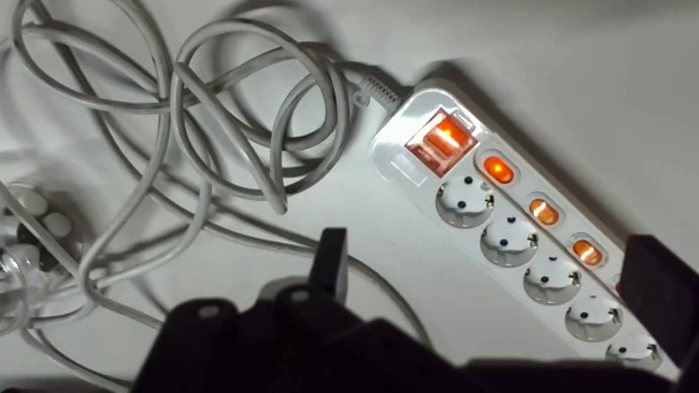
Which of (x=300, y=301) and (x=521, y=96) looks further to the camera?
(x=521, y=96)

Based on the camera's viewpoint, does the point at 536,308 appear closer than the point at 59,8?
Yes

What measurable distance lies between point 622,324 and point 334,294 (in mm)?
302

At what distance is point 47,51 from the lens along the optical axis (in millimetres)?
396

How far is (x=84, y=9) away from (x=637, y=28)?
0.372 m

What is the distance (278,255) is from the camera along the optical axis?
428mm

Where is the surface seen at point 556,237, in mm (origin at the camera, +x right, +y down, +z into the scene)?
(137, 28, 331)

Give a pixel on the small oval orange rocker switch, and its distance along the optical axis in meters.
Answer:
(498,168), 0.319 meters

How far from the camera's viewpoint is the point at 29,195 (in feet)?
1.459

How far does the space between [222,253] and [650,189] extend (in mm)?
332

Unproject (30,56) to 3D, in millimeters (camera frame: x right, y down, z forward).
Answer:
(-235, -104, 400)

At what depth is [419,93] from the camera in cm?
31.1

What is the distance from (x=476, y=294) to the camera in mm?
401

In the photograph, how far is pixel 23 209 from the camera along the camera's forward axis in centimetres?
42.4

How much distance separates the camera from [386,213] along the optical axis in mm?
390

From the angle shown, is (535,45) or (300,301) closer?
(300,301)

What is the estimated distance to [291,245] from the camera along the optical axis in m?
0.418

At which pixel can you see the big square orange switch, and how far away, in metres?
[441,142], 0.321 metres

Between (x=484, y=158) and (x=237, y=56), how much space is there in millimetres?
186
